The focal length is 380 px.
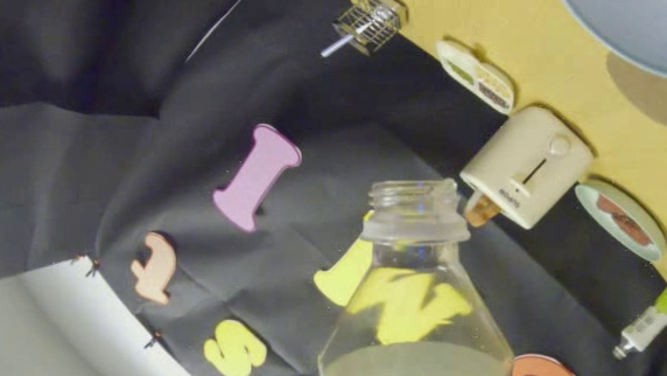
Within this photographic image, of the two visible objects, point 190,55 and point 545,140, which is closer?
point 545,140

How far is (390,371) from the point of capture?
8.5 centimetres

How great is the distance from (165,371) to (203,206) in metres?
0.972

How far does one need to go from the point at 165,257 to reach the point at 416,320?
1053mm

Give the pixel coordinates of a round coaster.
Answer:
(622,222)

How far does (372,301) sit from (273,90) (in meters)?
0.861

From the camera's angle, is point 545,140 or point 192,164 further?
point 192,164

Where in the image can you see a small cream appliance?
(528,166)

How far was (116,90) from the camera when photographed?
2.886 ft

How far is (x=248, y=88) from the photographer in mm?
915

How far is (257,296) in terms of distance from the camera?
0.864 metres

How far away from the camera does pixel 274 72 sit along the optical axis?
2.906 feet

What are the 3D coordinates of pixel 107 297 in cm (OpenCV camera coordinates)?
(-101.0, 47.6, 134.8)

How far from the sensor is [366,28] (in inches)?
21.20

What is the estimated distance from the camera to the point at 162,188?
3.335 ft

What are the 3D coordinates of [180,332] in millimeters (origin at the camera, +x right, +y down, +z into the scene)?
(-485, 466, 988)

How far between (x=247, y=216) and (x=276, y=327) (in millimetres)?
312

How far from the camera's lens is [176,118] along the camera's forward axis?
100.2cm

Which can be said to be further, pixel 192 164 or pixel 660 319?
pixel 192 164

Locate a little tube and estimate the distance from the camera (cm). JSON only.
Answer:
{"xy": [657, 315], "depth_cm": 41.3}
